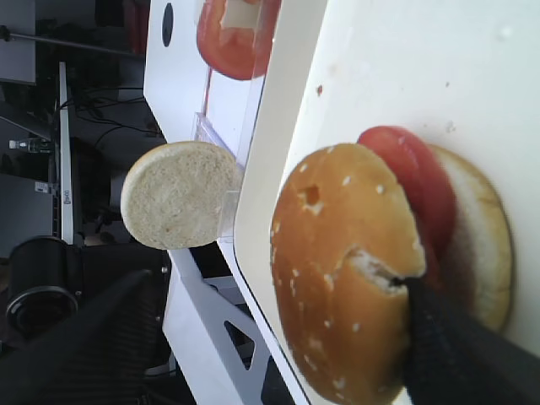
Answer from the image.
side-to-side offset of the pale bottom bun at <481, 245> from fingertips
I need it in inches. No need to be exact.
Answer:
Around 3 in right.
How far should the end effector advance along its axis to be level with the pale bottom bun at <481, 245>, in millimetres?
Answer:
Estimated 18 mm.
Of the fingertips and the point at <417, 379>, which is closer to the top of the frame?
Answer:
The fingertips are nearer the top of the frame than the point at <417, 379>.
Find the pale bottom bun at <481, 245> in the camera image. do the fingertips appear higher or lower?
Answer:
In the camera image, the fingertips appear lower than the pale bottom bun at <481, 245>.
